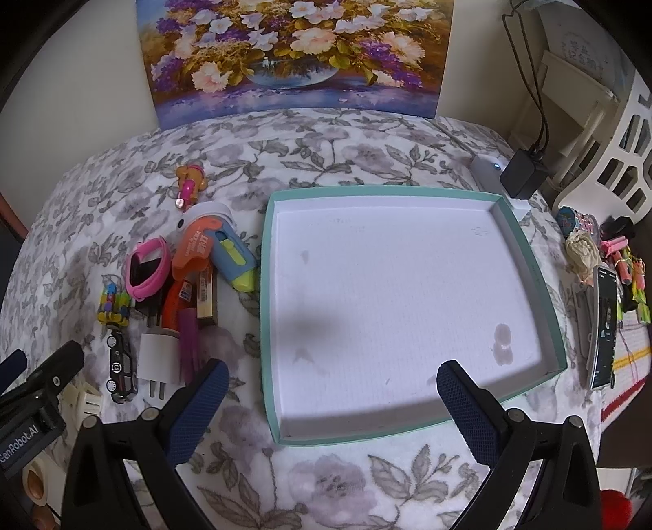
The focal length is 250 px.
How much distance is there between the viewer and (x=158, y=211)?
27.8 cm

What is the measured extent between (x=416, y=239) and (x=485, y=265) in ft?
0.287

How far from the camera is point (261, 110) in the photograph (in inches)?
15.39

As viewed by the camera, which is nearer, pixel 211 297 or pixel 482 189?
pixel 211 297

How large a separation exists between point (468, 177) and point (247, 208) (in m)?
0.318

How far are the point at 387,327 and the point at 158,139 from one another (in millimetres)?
571

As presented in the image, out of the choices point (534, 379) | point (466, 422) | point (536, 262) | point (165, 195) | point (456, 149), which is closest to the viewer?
point (466, 422)

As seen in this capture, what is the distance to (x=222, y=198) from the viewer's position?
0.926 ft

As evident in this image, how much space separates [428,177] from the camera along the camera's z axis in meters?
0.307

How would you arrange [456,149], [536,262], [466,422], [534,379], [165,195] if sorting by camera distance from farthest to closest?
[456,149]
[165,195]
[536,262]
[534,379]
[466,422]

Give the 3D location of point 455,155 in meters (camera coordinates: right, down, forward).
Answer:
(0.206, -0.217, 0.336)

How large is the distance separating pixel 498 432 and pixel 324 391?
15.2 centimetres

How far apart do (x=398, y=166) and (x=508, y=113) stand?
0.434 m

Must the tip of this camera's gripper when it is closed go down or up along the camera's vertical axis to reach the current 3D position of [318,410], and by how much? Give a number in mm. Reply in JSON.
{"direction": "down", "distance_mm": 62}

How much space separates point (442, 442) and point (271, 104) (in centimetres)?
57.2

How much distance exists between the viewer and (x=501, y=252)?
0.838ft

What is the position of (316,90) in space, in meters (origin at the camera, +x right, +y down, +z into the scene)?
(-0.027, -0.367, 0.361)

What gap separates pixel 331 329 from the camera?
0.214 m

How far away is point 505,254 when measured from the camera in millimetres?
254

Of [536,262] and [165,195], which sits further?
[165,195]

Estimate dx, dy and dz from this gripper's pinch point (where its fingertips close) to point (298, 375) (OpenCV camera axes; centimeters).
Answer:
(-2.7, 3.6, 6.7)

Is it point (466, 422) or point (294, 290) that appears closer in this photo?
point (466, 422)

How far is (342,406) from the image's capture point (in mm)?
186

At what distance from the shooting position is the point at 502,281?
237 millimetres

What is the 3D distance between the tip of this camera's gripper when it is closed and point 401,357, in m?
0.098

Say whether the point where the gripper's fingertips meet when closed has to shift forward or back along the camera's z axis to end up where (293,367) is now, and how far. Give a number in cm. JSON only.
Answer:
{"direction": "forward", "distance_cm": 7.0}

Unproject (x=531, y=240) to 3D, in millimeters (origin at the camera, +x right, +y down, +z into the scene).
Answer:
(290, -67, 270)
